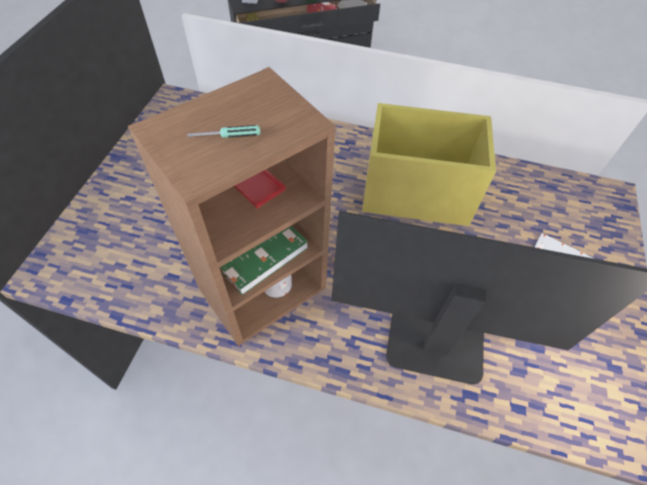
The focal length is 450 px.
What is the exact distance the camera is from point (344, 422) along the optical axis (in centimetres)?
171.2

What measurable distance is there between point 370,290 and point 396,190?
0.361 meters

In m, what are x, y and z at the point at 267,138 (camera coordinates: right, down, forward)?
(-0.084, -0.156, 0.672)

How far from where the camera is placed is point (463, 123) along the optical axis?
1.192 meters

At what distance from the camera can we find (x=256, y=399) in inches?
68.97

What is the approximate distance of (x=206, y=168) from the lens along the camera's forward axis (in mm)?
635

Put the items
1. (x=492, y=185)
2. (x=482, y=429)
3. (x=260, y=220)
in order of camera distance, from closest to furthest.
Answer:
1. (x=260, y=220)
2. (x=482, y=429)
3. (x=492, y=185)

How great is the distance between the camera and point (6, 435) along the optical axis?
5.435ft

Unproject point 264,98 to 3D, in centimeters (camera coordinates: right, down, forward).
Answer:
(-9.6, -23.4, 72.4)

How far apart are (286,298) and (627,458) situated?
79.9 cm

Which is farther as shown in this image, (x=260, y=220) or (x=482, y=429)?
(x=482, y=429)

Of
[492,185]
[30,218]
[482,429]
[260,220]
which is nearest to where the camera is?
[260,220]

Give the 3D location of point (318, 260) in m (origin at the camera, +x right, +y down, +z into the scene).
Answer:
(-0.012, 0.040, 1.020)

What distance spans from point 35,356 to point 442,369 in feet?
5.493

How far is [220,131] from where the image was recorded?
0.661 m

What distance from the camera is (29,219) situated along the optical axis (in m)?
1.133

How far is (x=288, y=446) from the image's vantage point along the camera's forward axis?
165.9 cm

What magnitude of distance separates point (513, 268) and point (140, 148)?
0.632 m

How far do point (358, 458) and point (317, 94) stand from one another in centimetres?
137.3

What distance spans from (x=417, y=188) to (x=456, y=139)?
0.213 meters

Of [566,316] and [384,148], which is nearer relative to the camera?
[566,316]

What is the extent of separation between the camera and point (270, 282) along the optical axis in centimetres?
92.0
